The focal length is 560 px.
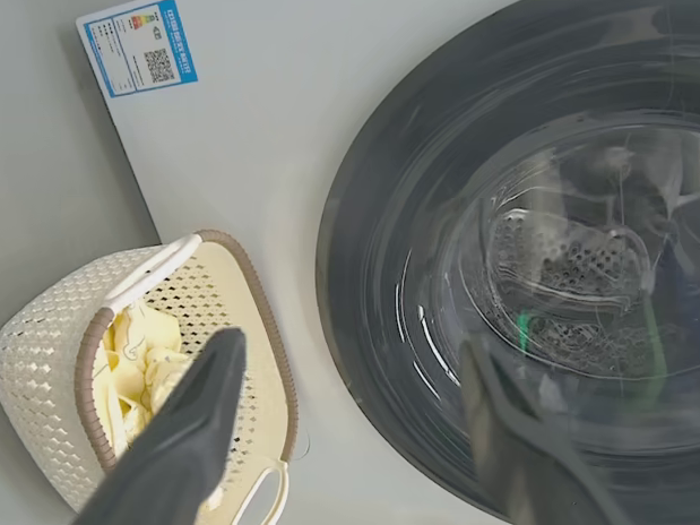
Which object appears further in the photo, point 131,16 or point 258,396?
point 258,396

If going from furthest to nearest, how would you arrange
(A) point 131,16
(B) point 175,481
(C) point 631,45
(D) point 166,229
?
(D) point 166,229
(A) point 131,16
(C) point 631,45
(B) point 175,481

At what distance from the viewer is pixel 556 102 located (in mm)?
375

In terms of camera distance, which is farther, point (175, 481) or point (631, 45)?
point (631, 45)

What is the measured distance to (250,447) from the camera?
607 mm

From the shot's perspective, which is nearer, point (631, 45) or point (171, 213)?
point (631, 45)

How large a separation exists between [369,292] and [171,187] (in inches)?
8.72

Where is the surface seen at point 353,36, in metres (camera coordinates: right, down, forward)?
(0.003, -0.165, 0.408)

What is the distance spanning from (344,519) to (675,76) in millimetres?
976

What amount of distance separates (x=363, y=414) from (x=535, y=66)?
35.6 cm

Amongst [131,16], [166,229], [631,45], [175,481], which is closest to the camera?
[175,481]

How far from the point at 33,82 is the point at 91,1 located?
0.368 feet

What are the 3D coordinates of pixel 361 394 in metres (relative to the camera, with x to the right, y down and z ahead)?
(0.011, 0.127, 0.533)

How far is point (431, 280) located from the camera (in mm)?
493

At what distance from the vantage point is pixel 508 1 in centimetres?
36.5

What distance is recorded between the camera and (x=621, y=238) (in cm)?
46.3

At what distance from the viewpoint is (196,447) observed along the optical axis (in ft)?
0.276

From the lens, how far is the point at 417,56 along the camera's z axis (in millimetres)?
398

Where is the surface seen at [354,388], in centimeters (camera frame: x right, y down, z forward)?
(0.5, 12.2, 53.3)

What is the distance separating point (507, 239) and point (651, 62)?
0.641 ft

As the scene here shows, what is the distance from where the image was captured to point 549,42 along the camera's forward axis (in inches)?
13.55

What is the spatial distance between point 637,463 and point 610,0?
1.260 ft

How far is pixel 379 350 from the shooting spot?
0.506 metres
